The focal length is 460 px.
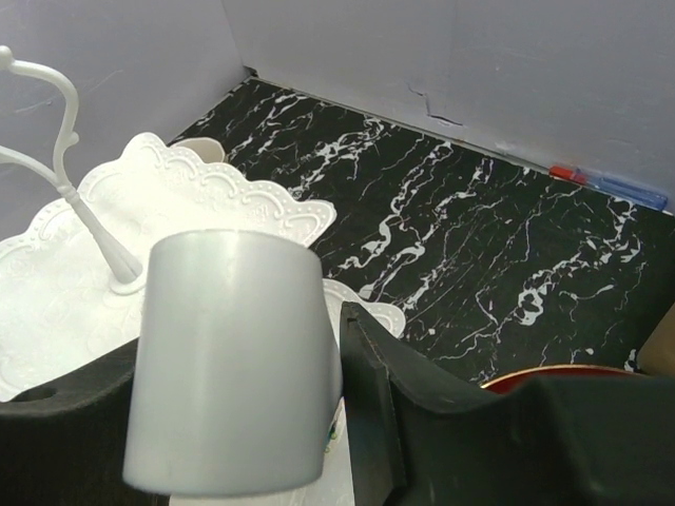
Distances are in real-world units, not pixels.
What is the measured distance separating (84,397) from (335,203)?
1.706 ft

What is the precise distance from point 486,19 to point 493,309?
322 millimetres

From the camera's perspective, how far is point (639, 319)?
441mm

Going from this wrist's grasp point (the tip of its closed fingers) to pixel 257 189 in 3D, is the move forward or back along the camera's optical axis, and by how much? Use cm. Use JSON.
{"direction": "forward", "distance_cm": 7.6}

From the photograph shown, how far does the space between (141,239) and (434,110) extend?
0.518 m

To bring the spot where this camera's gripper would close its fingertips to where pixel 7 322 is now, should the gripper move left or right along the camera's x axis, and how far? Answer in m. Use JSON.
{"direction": "left", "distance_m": 0.128}

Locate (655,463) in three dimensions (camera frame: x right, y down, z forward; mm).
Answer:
(21, 14, 32)

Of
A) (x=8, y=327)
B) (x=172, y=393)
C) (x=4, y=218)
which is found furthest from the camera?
(x=4, y=218)

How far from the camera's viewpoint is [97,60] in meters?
0.615

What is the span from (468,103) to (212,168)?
0.461 metres

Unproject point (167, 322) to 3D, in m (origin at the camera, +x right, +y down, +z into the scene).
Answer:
(-0.032, 0.013, 0.083)

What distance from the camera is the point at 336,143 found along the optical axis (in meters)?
0.652

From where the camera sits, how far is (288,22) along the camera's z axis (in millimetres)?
700

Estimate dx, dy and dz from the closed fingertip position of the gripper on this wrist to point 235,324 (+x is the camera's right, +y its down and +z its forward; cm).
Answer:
(0.3, -0.6, -6.5)

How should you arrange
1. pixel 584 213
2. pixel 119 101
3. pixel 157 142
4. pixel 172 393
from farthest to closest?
pixel 119 101, pixel 584 213, pixel 157 142, pixel 172 393

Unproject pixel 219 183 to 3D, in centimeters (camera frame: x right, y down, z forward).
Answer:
(-6.1, -3.6, 23.3)

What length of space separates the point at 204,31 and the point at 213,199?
63.1 centimetres

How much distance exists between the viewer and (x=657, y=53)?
17.65 inches

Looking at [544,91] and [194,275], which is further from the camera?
[544,91]

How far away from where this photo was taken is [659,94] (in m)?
0.468

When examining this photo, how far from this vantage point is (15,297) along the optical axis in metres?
0.202

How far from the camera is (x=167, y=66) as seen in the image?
70.9 cm

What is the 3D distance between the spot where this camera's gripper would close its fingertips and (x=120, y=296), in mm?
95

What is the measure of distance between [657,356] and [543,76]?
31.4 cm

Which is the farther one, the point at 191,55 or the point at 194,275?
the point at 191,55

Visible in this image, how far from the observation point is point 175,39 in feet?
2.301

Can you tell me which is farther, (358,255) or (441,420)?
(358,255)
